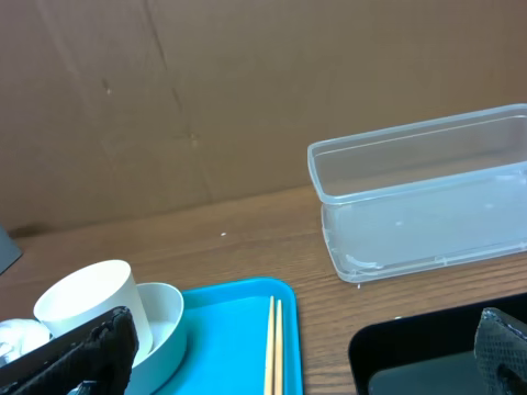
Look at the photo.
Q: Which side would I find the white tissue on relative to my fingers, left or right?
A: left
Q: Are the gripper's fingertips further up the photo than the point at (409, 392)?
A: yes
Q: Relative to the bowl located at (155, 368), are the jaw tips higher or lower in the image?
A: higher
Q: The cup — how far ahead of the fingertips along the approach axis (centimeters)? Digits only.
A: 16.5
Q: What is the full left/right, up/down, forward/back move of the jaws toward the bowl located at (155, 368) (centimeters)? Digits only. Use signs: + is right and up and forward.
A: -12.1, -17.4, 13.0
